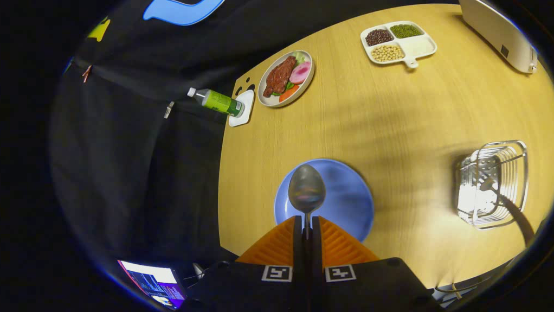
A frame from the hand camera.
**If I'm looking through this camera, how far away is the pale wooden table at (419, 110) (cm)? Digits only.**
20.7

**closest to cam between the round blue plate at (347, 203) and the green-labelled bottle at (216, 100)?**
round blue plate

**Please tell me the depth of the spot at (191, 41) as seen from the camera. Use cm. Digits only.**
50.7

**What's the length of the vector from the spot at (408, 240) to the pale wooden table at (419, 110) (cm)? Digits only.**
24.0

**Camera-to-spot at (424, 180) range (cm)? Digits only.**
18.9

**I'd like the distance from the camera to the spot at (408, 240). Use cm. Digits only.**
18.5

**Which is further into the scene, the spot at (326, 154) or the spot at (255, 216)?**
spot at (255, 216)

